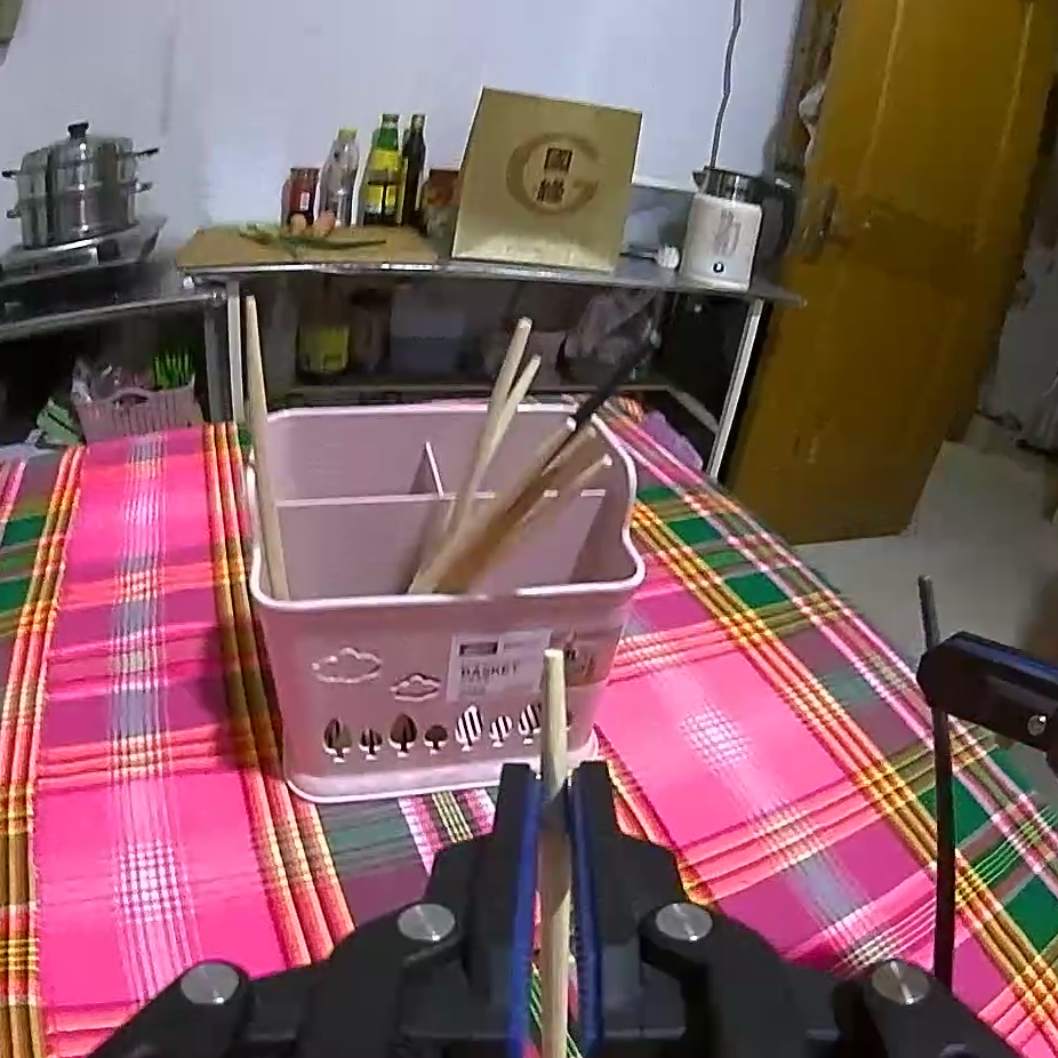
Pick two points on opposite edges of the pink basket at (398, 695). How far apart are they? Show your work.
Physical size ~ 13.6 cm
Edges: (256, 608), (636, 590)
Apparent size = sqrt((636 - 256)**2 + (608 - 590)**2) = 380 px
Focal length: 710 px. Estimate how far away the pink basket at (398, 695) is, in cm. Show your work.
Depth = focal length * physical size / apparent size = 710 * 13.6 / 380 = 25.4 cm
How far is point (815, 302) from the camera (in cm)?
138.9
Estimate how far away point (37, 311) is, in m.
0.827
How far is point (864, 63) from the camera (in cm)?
104.1
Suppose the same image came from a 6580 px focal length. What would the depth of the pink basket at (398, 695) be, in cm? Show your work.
Depth = focal length * physical size / apparent size = 6580 * 13.6 / 380 = 235.5 cm
